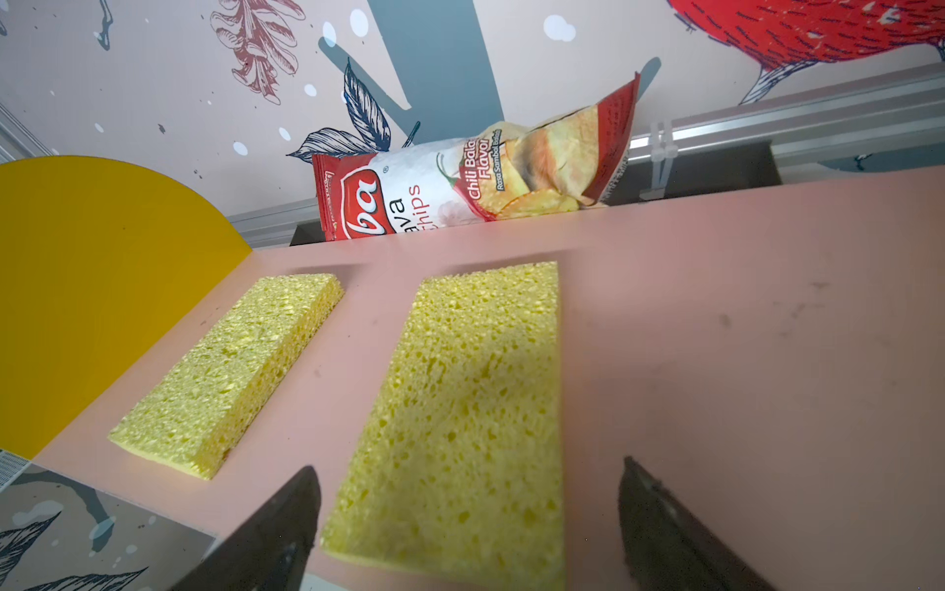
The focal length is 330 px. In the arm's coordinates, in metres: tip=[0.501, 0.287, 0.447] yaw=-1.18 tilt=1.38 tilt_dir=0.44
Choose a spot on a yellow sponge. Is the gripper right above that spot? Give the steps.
Yellow sponge: pixel (451, 495)
Where the gripper would land: (475, 494)
Gap right in the picture ~ -0.007 m
Gap up in the picture ~ 0.001 m
Picture right, in the arm's axes = (cos(yaw), sin(yaw)) = (cos(-1.18), sin(-1.18)) = (0.381, -0.925)
Picture up, in the arm's axes = (-sin(yaw), cos(yaw)) = (0.925, 0.381)
Move = gap right * picture right + gap up * picture up = -0.007 * (0.381, -0.925) + 0.001 * (0.925, 0.381) = (-0.002, 0.007) m
Target = tip + move = (0.501, 0.287) + (-0.002, 0.007) = (0.499, 0.294) m
Length of the move = sqrt((-0.002)**2 + 0.007**2) = 0.007 m
Lined up (within 0.02 m)? 0.007 < 0.02, so yes
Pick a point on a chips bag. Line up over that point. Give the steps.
Chips bag: pixel (510, 173)
Where the gripper would land: (475, 494)
Gap right in the picture ~ 0.033 m
Gap up in the picture ~ 0.163 m
Picture right, in the arm's axes = (cos(yaw), sin(yaw)) = (cos(-1.18), sin(-1.18)) = (0.381, -0.925)
Picture up, in the arm's axes = (-sin(yaw), cos(yaw)) = (0.925, 0.381)
Move = gap right * picture right + gap up * picture up = 0.033 * (0.381, -0.925) + 0.163 * (0.925, 0.381) = (0.163, 0.032) m
Target = tip + move = (0.501, 0.287) + (0.163, 0.032) = (0.664, 0.319) m
Length of the move = sqrt(0.163**2 + 0.032**2) = 0.166 m
Lined up before moving (within 0.02 m)? 0.166 >= 0.02, so no
